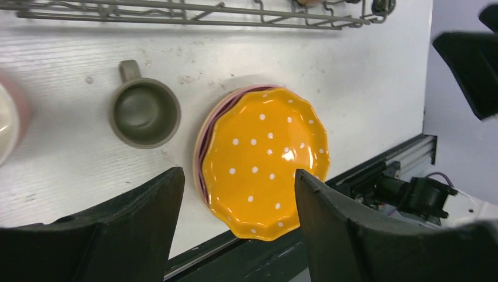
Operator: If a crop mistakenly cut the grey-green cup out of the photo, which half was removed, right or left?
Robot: Left
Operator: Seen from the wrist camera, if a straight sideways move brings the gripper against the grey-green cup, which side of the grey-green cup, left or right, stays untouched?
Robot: Left
